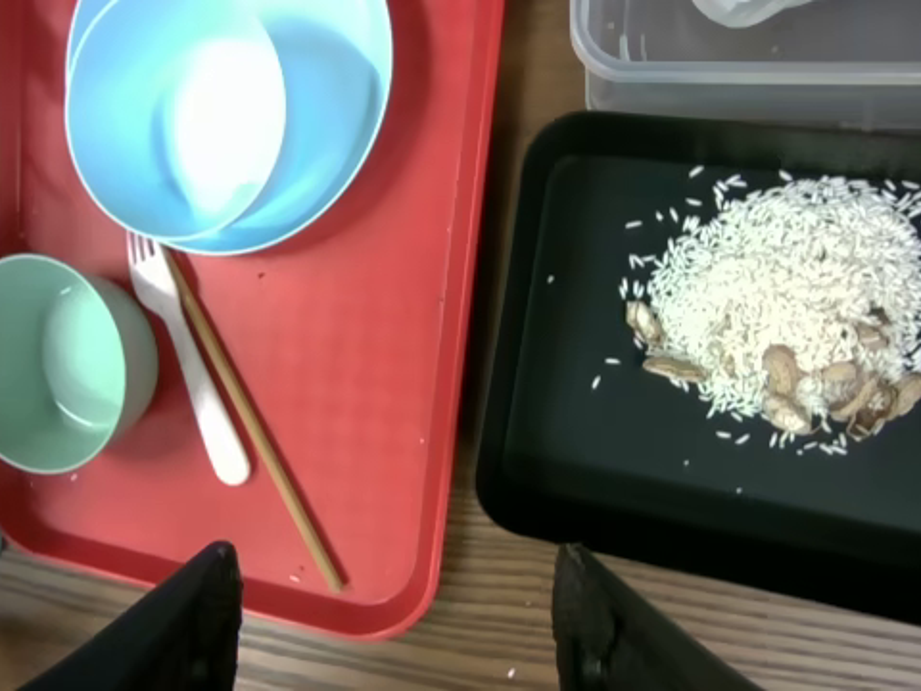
How far am I from the red tray at pixel <421, 288>, measured at the fingertips? I need it in cm. Tell me briefly. Close to 23.4 centimetres.
Would the black tray at pixel <555, 384> remain out ahead of the end effector after it moves 10 centimetres forward? Answer yes or no. Yes
Right or left: which way to slide the gripper toward the black tray at pixel <555, 384>? Answer in a sentence. The answer is right.
